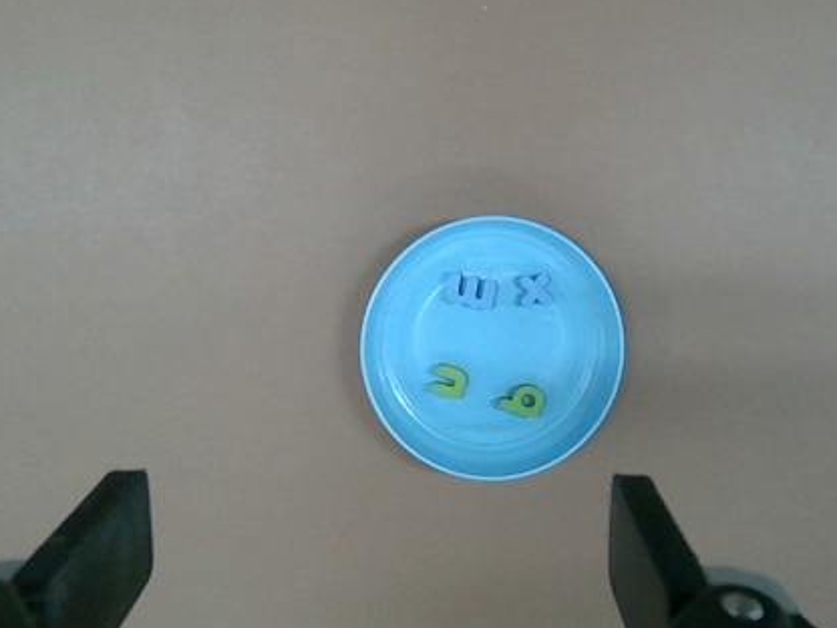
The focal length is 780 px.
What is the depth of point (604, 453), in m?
0.619
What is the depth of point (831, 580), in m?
0.629
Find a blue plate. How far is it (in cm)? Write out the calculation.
Position in the image: (491, 337)
Opposite edges: (491, 218), (491, 480)
Span in the image = 480 - 218 = 262 px
Physical span ~ 19.7 cm
Depth = focal length * physical span / span in the image = 780 * 19.7 / 262 = 58.6 cm
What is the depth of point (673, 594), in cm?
11.4
